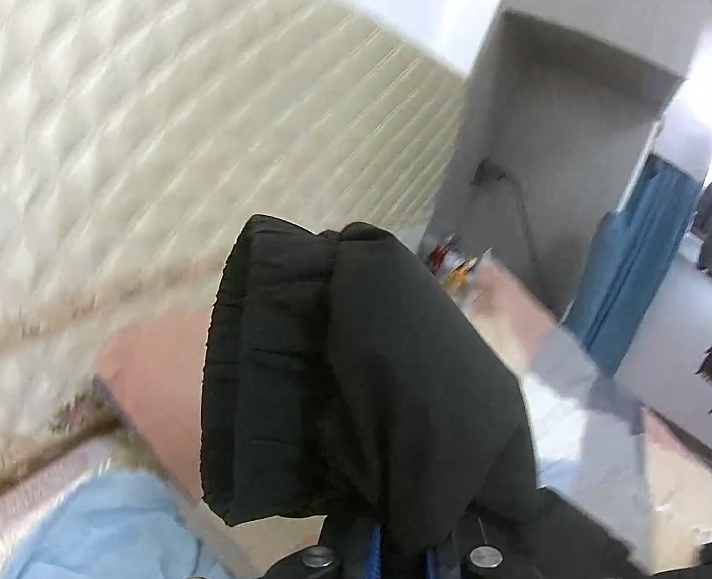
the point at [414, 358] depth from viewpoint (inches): 3.7
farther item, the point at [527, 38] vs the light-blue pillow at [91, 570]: point at [527, 38]
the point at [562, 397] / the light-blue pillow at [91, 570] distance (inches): 28.3
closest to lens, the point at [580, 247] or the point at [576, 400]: point at [576, 400]
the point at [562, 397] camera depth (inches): 24.9
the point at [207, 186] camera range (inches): 15.2
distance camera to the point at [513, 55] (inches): 37.9
